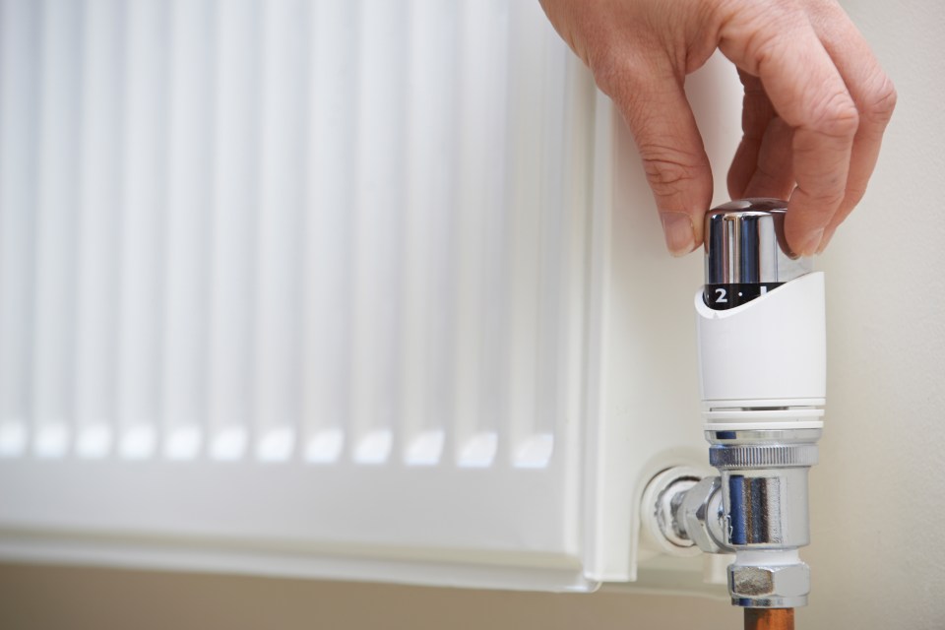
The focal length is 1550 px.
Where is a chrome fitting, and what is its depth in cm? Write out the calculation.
Location: (765, 512)
Opposite edges: (761, 431), (771, 606)
Apparent size = √((771 - 761)² + (606 - 431)²) = 175 px
Physical size ≈ 5.2 cm
Depth = focal length × physical size / apparent size = 1550 × 5.2 / 175 = 46.1 cm
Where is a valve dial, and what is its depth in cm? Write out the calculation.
Location: (747, 252)
Opposite edges: (724, 309), (768, 199)
Apparent size = √((768 - 724)² + (309 - 199)²) = 118 px
Physical size ≈ 3.5 cm
Depth = focal length × physical size / apparent size = 1550 × 3.5 / 118 = 46.0 cm
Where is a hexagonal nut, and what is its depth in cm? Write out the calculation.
Location: (769, 581)
Opposite edges: (728, 582), (809, 580)
Apparent size = √((809 - 728)² + (582 - 580)²) = 81 px
Physical size ≈ 2.4 cm
Depth = focal length × physical size / apparent size = 1550 × 2.4 / 81 = 45.9 cm
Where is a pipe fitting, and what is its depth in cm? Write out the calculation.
Location: (704, 516)
Opposite edges: (700, 481), (709, 552)
Apparent size = √((709 - 700)² + (552 - 481)²) = 72 px
Physical size ≈ 2.2 cm
Depth = focal length × physical size / apparent size = 1550 × 2.2 / 72 = 47.4 cm
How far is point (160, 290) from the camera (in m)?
0.628
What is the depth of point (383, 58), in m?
0.578
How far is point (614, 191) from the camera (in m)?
0.511
